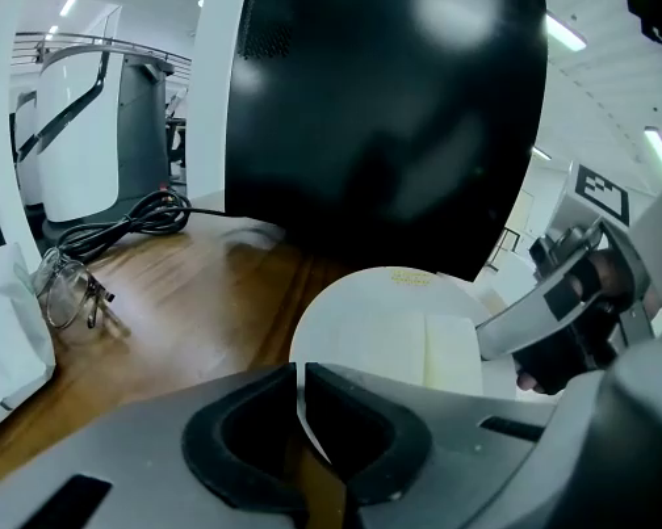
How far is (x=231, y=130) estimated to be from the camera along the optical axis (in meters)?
0.243

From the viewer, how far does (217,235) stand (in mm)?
270

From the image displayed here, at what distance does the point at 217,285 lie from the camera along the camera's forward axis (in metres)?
0.183

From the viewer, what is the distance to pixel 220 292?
0.177 meters

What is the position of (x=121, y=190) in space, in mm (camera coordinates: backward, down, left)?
(-685, -416, 1111)

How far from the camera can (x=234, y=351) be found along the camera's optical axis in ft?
0.430

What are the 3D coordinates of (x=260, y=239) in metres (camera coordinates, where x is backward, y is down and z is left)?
(-0.291, -0.039, 0.107)

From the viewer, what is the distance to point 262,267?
231 millimetres

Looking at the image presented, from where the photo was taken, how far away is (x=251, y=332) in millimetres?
150

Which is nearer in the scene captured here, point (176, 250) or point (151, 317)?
point (151, 317)

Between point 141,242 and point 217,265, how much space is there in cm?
13.8

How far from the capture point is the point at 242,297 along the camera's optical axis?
0.181 meters

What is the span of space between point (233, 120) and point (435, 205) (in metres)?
0.312

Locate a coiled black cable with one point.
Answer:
(122,225)

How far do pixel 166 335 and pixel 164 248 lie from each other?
0.151 metres

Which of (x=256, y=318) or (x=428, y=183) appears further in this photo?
(x=428, y=183)

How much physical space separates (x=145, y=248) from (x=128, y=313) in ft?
0.407
